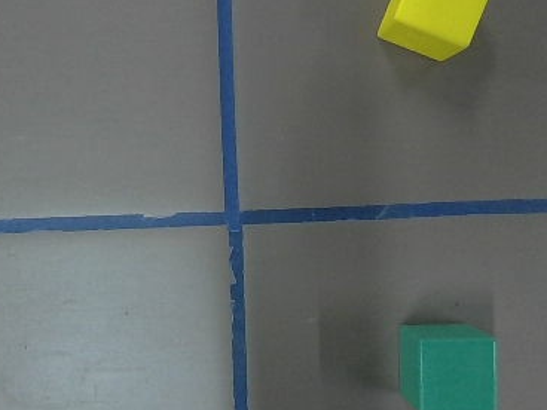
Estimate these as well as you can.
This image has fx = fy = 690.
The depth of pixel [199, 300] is 480 millimeters.
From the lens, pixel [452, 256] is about 495 millimeters away.
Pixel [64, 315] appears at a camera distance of 472 millimeters.
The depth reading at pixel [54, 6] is 467 millimeters.
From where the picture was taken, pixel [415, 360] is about 454 millimeters away.
